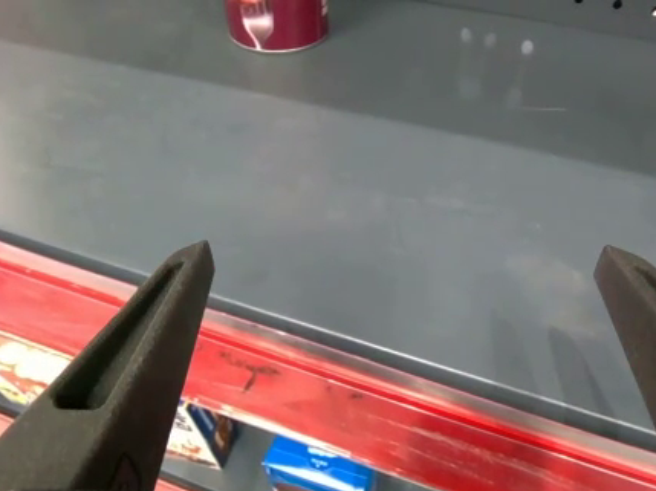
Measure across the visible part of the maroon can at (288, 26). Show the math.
Physical size ≈ 7.0 cm
Endpoints: (228, 26), (328, 26)
Apparent size = 328 - 228 = 100 px
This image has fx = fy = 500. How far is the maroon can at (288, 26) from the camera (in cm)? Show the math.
Distance = focal length * physical size / apparent size = 500 * 7.0 / 100 = 35.0 cm
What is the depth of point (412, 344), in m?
0.20
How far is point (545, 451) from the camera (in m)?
0.18
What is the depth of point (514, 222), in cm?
25.0
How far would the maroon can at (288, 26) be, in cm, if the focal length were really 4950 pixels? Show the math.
Distance = focal length * physical size / apparent size = 4950 * 7.0 / 100 = 346.5 cm
